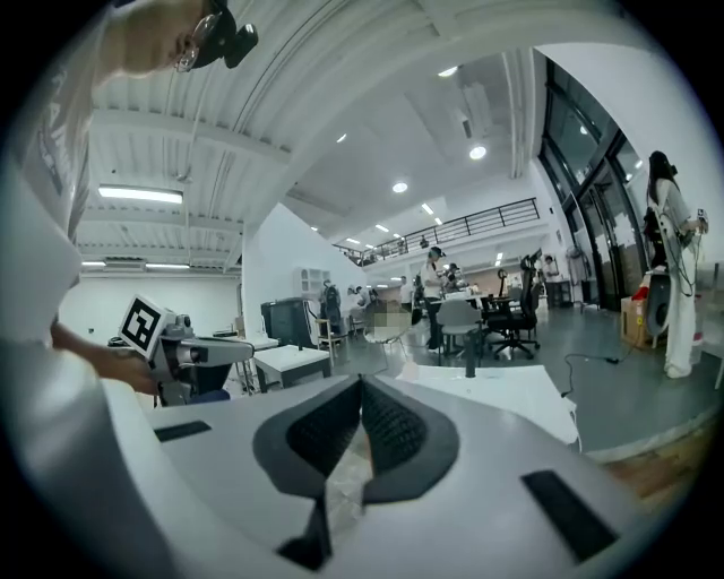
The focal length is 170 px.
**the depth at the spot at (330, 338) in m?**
The camera is 2.31 m from the spot at (330, 338).

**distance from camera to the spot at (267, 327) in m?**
2.55 m or so.

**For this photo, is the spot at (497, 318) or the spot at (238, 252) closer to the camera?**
The spot at (497, 318), I think.

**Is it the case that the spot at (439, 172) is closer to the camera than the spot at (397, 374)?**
no

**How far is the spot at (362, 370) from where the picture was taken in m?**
Estimated at 2.09 m.

